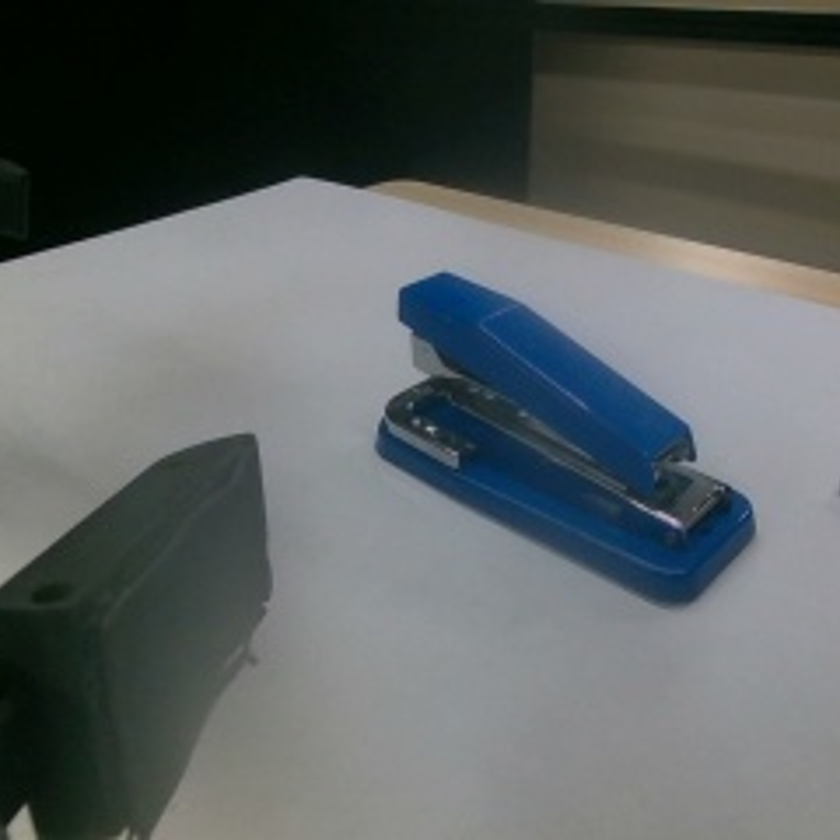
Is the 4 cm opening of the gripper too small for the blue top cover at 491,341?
nope
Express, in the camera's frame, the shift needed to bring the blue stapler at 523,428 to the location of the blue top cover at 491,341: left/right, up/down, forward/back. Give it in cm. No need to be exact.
left 1 cm, then up 3 cm, then back 1 cm
